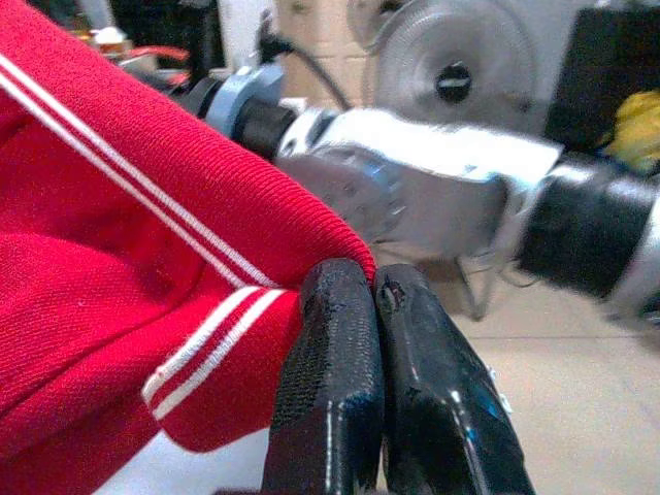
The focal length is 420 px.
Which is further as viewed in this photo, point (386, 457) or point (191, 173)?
point (191, 173)

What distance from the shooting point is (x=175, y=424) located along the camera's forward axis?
0.10m

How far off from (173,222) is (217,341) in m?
0.04

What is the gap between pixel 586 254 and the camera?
0.18 metres

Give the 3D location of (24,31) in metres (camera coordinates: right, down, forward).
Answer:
(-0.104, -0.073, 0.142)

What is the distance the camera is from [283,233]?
10.2cm

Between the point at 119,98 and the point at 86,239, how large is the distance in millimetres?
51

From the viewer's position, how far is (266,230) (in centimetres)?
10.3

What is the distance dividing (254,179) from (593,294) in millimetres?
164

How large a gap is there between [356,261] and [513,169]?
0.12m

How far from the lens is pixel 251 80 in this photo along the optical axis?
247 mm

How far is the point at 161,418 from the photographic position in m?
0.10

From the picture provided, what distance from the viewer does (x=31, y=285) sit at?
118mm

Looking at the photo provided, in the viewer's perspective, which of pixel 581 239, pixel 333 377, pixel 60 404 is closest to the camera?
pixel 333 377

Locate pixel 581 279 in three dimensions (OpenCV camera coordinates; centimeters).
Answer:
(11.0, 1.5, 18.6)

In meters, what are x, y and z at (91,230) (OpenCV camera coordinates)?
(-0.082, -0.005, 0.142)

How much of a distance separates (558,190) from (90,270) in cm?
18.1

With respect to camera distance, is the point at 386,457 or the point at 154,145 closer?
the point at 386,457

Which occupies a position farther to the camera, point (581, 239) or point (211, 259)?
point (581, 239)

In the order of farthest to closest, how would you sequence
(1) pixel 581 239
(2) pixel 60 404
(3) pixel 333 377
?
(1) pixel 581 239 → (2) pixel 60 404 → (3) pixel 333 377

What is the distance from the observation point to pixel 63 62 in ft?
0.43

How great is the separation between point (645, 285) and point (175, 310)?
17.9 cm

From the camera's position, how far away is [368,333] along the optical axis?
0.224ft
